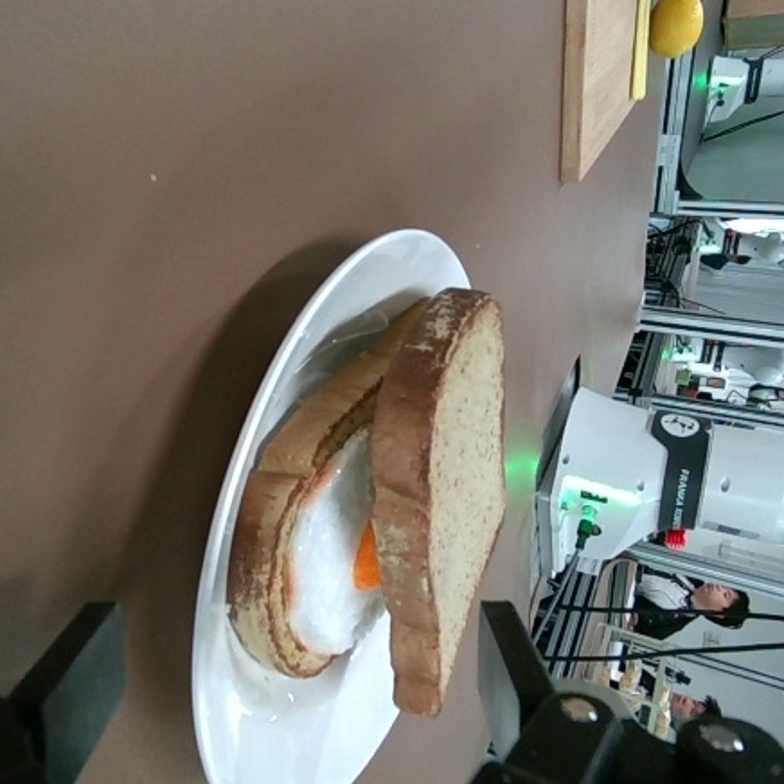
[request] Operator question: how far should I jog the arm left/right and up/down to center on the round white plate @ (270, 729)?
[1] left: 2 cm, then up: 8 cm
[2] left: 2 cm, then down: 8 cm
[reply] 2
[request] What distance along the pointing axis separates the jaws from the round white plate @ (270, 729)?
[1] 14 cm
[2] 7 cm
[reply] 2
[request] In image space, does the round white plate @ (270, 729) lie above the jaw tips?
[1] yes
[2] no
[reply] 2
